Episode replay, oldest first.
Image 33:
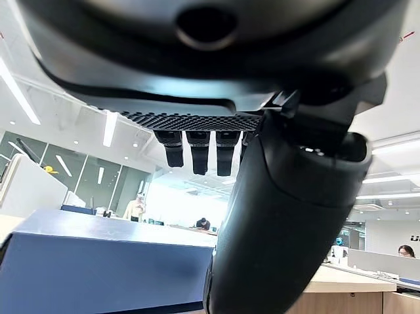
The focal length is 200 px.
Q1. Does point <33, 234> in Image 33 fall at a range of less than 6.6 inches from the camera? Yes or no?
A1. Yes

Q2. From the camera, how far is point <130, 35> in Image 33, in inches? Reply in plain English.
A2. 1.6 inches or so.

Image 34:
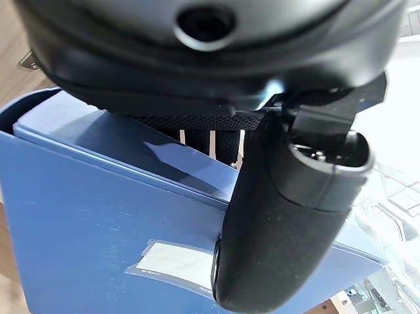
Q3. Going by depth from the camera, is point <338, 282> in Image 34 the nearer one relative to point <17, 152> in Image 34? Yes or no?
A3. No

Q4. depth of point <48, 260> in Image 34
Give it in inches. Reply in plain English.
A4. The depth is 4.9 inches.

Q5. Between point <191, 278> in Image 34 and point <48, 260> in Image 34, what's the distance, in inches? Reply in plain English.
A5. They're about 3.6 inches apart.

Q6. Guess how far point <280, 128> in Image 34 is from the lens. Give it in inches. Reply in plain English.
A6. 2.4 inches or so.

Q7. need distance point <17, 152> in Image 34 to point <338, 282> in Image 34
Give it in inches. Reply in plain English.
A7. Looks like 8.8 inches.

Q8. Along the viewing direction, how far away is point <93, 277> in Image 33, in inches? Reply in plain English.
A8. The depth is 3.2 inches.

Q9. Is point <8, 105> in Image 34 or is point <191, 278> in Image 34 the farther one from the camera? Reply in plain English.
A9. Point <191, 278> in Image 34 is further away.

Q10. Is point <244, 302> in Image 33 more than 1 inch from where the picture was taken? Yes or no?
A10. Yes

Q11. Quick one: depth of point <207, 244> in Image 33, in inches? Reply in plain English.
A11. Close to 4.9 inches.

